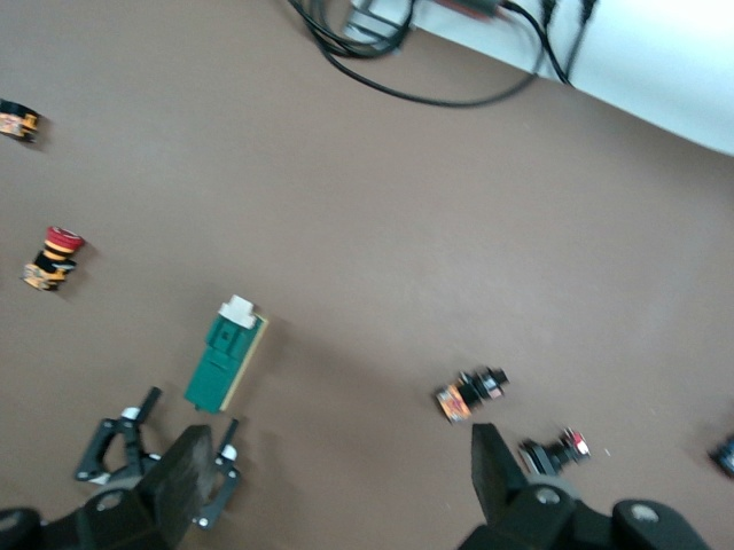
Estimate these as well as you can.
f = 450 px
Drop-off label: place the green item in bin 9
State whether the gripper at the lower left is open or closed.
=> The gripper is open.
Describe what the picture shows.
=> Dark robotic parts reach in from the bottom edge over a brownish-grey surface scattered with small toy-like objects and a green block-shaped item, with black cables by a white object at the top.
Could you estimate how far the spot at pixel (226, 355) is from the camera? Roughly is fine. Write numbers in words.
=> Forty-nine centimetres.
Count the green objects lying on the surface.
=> One green object.
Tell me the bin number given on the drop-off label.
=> The label gives bin 9.
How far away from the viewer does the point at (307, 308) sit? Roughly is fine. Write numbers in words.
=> Fifty-two centimetres.
